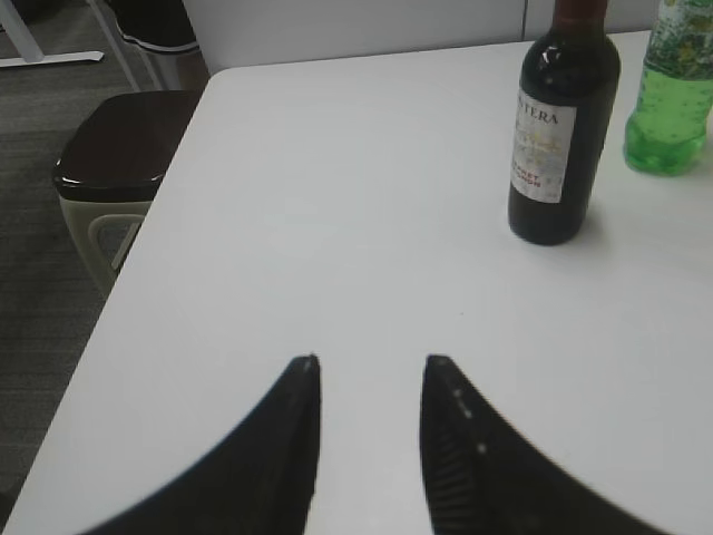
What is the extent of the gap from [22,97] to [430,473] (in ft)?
8.12

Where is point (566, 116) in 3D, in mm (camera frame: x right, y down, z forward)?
(137, -89, 367)

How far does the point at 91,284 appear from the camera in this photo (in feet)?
4.68

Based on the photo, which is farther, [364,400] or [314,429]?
[364,400]

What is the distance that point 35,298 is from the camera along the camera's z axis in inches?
55.71

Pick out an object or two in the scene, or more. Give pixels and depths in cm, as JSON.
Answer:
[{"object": "dark bin", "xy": [111, 167], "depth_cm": 95.7}]

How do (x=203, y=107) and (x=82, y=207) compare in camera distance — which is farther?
(x=82, y=207)

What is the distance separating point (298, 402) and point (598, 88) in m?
0.33

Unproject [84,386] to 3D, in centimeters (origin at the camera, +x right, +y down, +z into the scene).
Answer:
(-20.9, 10.3, 41.8)

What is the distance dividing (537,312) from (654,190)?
17.6 cm

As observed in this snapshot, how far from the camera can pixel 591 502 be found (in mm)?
69

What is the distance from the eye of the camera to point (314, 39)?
67.8cm

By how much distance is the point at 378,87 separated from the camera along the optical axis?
2.128 feet

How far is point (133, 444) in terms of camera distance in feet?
1.25

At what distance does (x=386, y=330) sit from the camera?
1.379 ft

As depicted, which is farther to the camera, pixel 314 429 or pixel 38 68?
pixel 38 68

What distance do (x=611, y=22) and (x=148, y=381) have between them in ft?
2.09

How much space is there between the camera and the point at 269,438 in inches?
3.29
